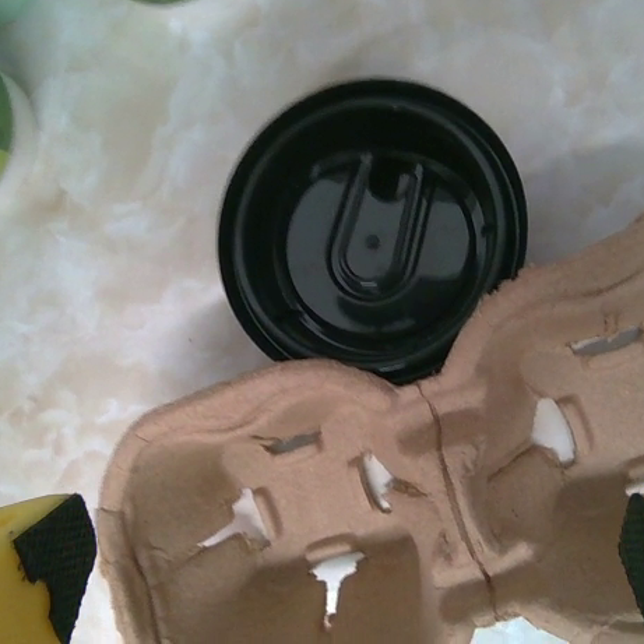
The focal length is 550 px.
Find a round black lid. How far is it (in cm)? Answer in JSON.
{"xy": [369, 225], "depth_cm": 17.2}
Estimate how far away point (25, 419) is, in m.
0.229
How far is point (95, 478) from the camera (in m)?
0.222
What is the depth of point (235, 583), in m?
0.191
